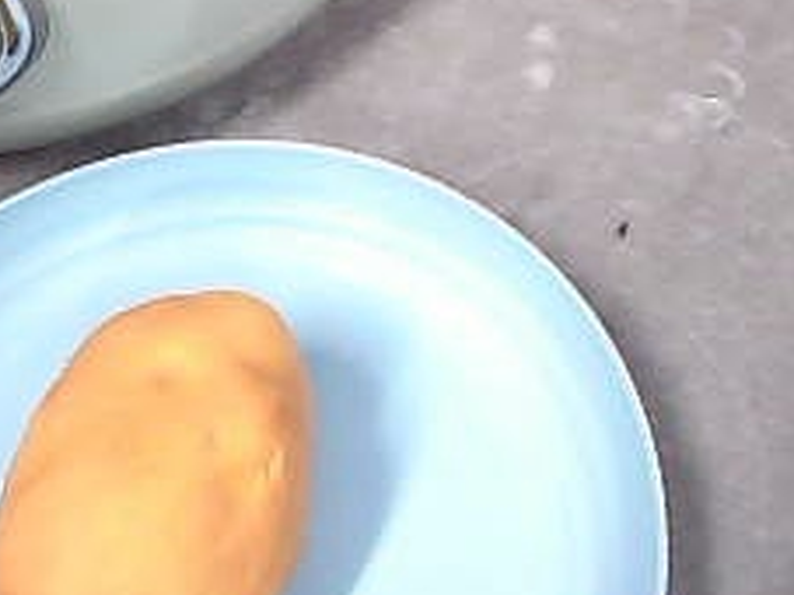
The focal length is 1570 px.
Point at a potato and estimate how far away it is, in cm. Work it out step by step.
Position in the image: (148, 526)
Opposite edges: (7, 473), (293, 566)
Size in pixels = √((293 − 7)² + (566 − 473)²) = 301 px
Actual size ≈ 6.0 cm
Depth = focal length × actual size ÷ size in pixels = 1570 × 6.0 ÷ 301 = 31.3 cm
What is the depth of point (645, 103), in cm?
43.0
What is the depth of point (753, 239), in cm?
40.0
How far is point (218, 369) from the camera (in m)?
0.321
